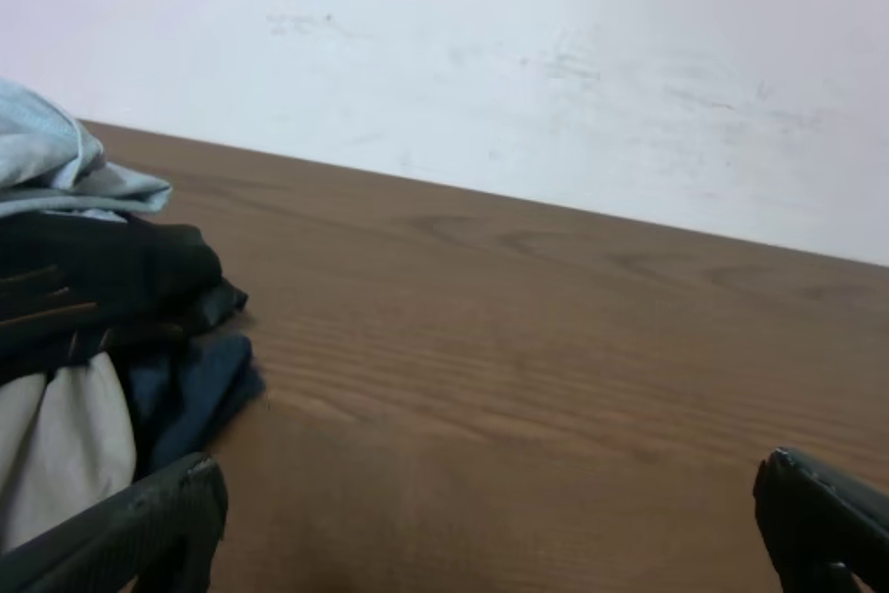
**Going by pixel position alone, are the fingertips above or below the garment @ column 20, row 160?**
below

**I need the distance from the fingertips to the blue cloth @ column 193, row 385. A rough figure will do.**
228 mm

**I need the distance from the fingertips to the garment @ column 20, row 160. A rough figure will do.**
257 mm

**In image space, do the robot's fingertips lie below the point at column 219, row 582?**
no

